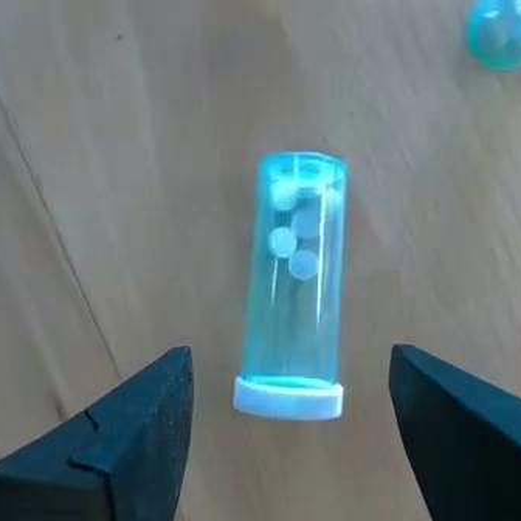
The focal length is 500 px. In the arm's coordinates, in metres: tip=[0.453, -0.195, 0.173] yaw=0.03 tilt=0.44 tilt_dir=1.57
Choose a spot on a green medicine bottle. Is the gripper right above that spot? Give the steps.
Green medicine bottle: pixel (298, 286)
Where the gripper would land: (291, 356)
Gap right in the image: about 0.003 m
Gap up in the image: about 0.018 m
Image right, in the arm's axes = (cos(yaw), sin(yaw)) = (cos(0.03), sin(0.03)) = (1.000, 0.030)
Image up, in the arm's axes = (-sin(yaw), cos(yaw)) = (-0.030, 1.000)
Move = gap right * image right + gap up * image up = 0.003 * (1.000, 0.030) + 0.018 * (-0.030, 1.000) = (0.002, 0.018) m
Target = tip + move = (0.453, -0.195) + (0.002, 0.018) = (0.455, -0.177) m
Distance to move = sqrt(0.002^2 + 0.018^2) = 0.018 m
Lined up (within 0.02 m)? 0.018 < 0.02, so yes
